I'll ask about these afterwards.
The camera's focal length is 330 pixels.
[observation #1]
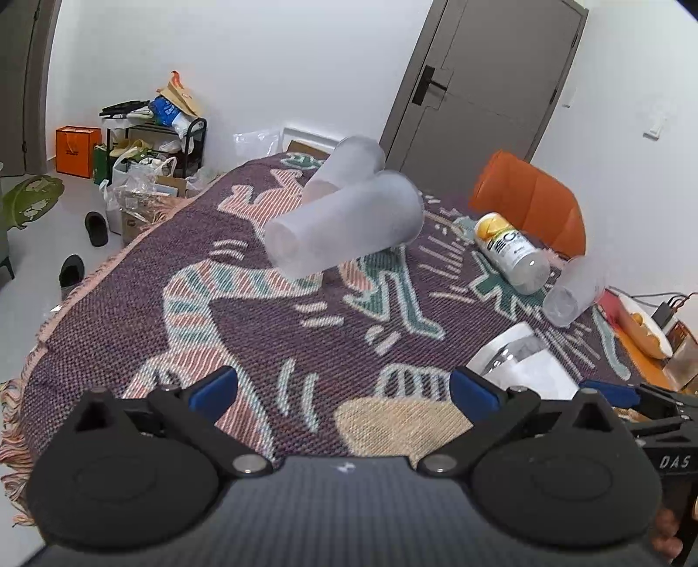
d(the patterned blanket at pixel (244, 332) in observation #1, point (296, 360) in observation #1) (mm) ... 42
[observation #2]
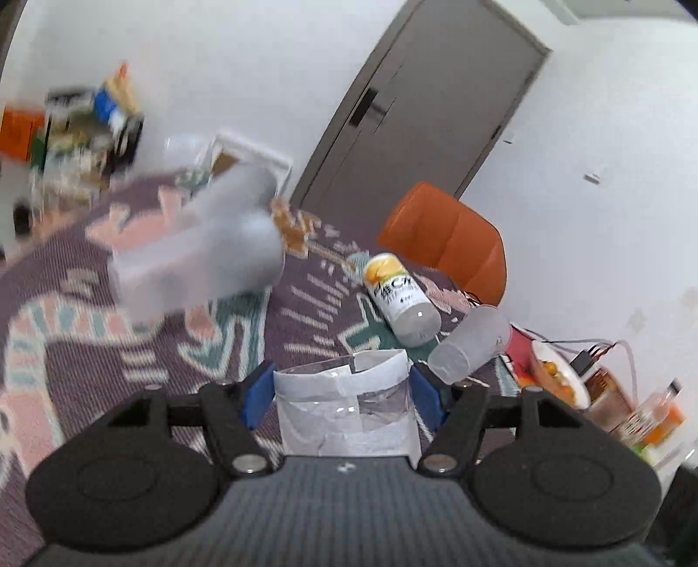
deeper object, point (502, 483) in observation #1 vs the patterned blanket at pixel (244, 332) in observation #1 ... patterned blanket at pixel (244, 332) in observation #1
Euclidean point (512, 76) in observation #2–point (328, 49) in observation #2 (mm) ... 1078
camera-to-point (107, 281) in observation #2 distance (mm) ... 237
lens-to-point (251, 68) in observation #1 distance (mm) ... 1413
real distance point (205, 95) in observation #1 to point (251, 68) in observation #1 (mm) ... 312
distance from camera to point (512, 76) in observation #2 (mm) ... 1416
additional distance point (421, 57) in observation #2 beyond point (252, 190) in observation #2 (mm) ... 950
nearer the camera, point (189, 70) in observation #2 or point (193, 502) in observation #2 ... point (193, 502) in observation #2
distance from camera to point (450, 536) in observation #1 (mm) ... 39
